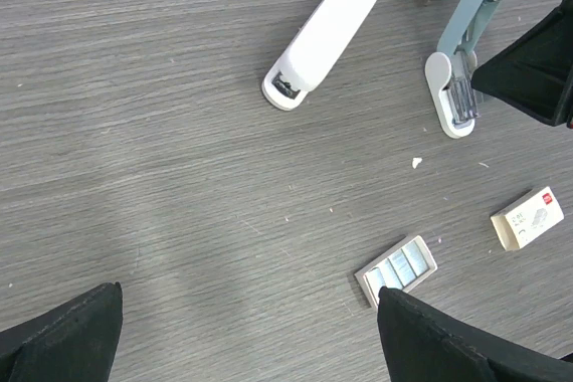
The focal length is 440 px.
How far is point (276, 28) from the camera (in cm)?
30.3
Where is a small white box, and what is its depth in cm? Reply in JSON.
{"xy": [533, 214], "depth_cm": 34.4}
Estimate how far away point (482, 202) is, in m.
0.348
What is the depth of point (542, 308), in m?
0.363
